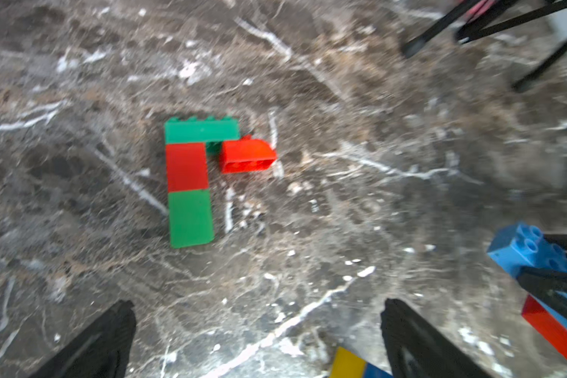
<question>Under 0.4 m from my fingertips to the blue brick @ (519, 247)? (Y/N)</question>
<answer>Y</answer>
<question>fingertips—the green brick @ (190, 210) distance in meters?</question>
<answer>~0.116 m</answer>
